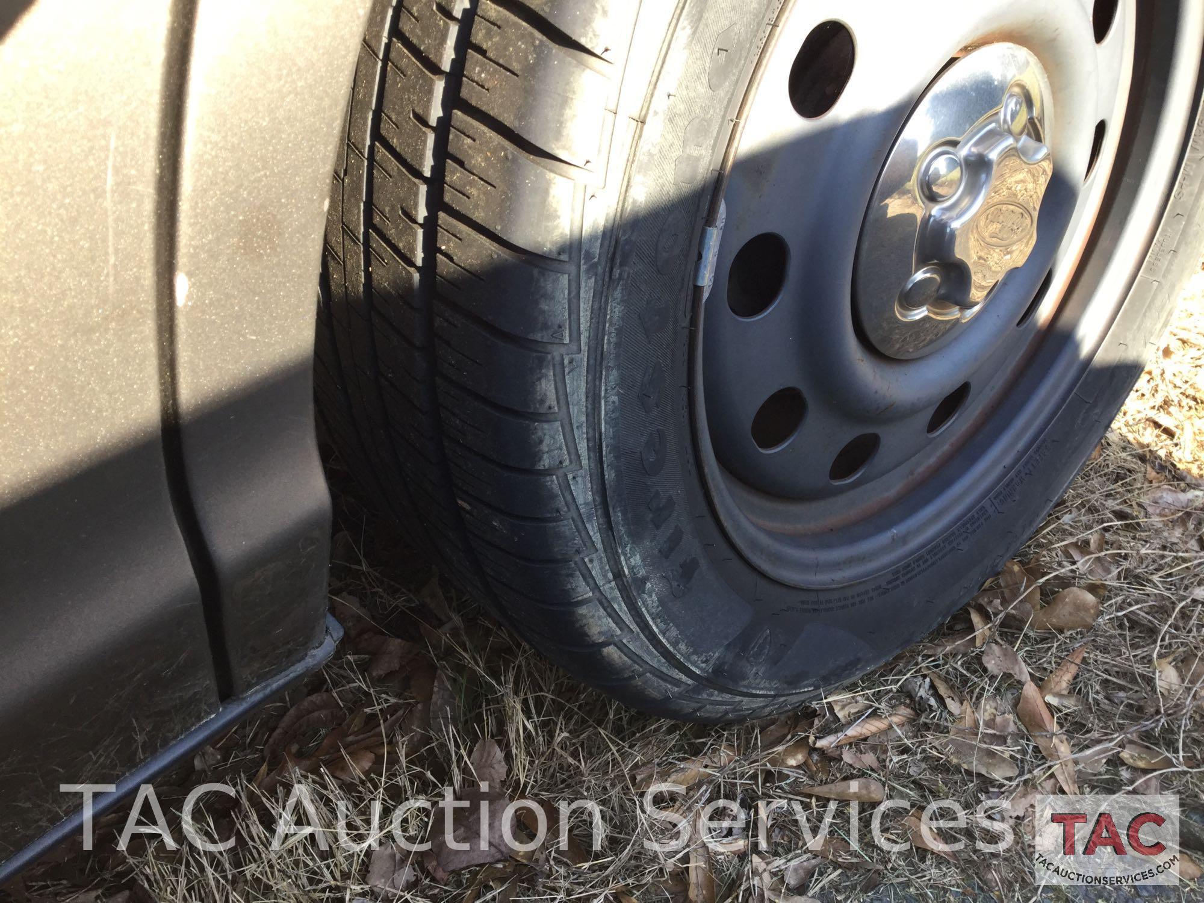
Check the length of the wheel vent hole at (x=821, y=68).
(1) 2.5 cm
(2) 1.3 cm
(3) 5.0 cm
(4) 0.6 cm
=> 3
Which is farther from the spot the photo was taken from, the wheel vent hole at (x=821, y=68) or the dead leaf at (x=1046, y=735)?
(1) the wheel vent hole
(2) the dead leaf
=> 2
The chrome center cap: how long?
(1) 18.2 cm
(2) 11.2 cm
(3) 29.6 cm
=> 1
